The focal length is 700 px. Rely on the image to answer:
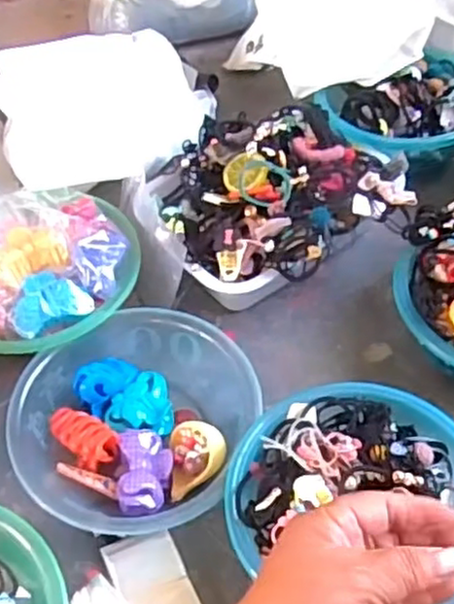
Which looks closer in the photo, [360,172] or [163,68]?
[360,172]

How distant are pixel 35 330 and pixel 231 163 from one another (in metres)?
0.282

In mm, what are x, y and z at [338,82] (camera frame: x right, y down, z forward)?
(151, -297, 971)

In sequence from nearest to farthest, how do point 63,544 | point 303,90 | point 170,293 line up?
point 63,544, point 170,293, point 303,90

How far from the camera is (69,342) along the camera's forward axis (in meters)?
0.725

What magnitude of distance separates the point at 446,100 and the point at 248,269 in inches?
15.44

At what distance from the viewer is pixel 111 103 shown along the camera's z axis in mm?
989

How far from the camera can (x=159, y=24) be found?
3.748 ft

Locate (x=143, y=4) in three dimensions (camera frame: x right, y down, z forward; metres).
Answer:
(-0.133, -0.470, 1.132)

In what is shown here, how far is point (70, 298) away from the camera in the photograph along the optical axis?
73.1cm

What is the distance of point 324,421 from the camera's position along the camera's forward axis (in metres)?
0.662

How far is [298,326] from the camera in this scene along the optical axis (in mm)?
800

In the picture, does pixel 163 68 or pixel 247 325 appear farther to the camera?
pixel 163 68

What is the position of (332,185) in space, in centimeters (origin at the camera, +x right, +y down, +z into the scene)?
(11.7, -12.8, 79.1)

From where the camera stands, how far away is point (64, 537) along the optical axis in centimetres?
64.8

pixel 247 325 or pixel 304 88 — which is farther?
pixel 304 88

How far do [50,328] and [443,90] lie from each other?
60.1cm

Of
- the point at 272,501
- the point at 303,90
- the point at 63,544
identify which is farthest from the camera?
the point at 303,90

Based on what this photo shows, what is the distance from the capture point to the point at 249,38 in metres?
1.075

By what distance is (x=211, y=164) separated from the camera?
0.806 m

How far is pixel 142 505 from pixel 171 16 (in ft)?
2.665

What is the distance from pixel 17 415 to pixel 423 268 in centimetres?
44.8

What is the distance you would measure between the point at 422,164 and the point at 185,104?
33.7cm
